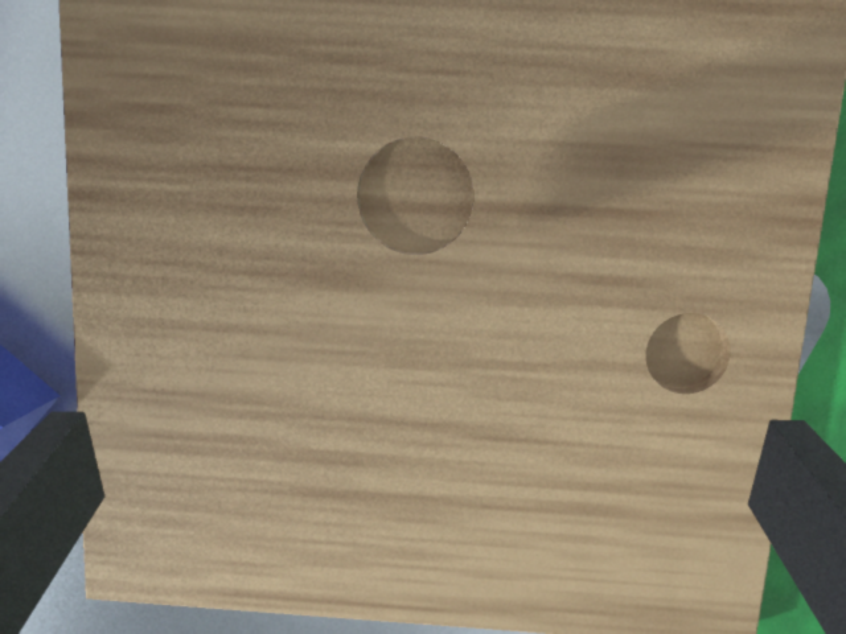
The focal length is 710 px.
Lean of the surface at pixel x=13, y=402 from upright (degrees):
0
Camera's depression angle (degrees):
79
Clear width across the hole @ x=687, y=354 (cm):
1.8
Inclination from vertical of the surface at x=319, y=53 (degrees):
90
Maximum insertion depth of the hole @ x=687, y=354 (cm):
0.5
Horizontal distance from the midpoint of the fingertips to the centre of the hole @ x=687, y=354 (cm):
5.4
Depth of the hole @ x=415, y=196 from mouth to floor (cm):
0.4
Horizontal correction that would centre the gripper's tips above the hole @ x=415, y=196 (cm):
3.7
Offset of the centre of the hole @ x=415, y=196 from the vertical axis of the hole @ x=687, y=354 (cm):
6.7
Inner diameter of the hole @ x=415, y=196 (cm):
2.4
